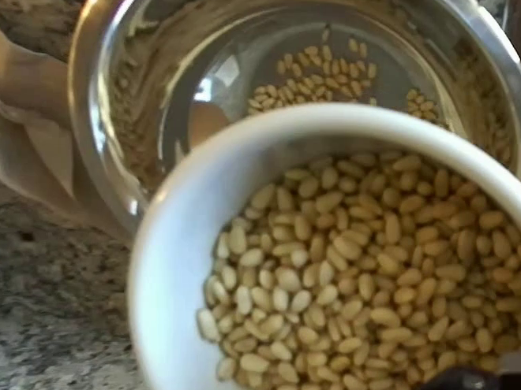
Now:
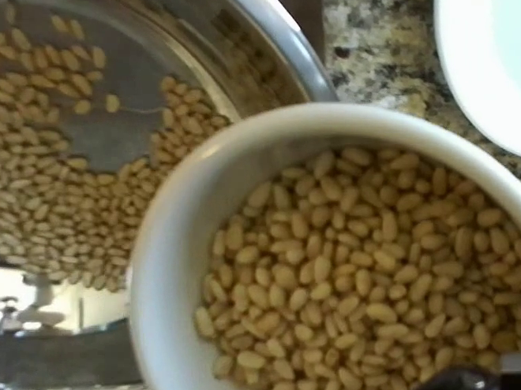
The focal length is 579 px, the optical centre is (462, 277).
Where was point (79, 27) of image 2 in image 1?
[365, 49]
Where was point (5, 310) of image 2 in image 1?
hidden
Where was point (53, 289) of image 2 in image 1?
hidden
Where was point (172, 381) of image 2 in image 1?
moved
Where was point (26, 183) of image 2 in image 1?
hidden
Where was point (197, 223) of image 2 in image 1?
moved
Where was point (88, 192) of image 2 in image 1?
hidden
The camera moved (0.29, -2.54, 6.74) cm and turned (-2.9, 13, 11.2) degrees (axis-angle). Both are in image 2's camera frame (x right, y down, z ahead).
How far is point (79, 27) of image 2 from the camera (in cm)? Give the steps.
Same point in image 1: (365, 49)
Lens distortion: small
With the camera's turn undone = (365, 49) rotated by (2.9, -13, -11.2) degrees = (168, 34)
Shift in x = 168 − 79 = 89 px
Pixels from centre = 168 − 462 = -294 px
Depth = (focal length × move right − pixels from centre × move ahead) ÷ shift = (579 × 0.29 − (-294) × 6.74) ÷ 89 = (167.91 − (-1981.56)) ÷ 89 = 2149.47 ÷ 89 = 24.2 cm
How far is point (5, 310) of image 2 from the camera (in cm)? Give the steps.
Same point in image 1: hidden, so can't triangulate
Depth by eye ≈ 29.7 cm
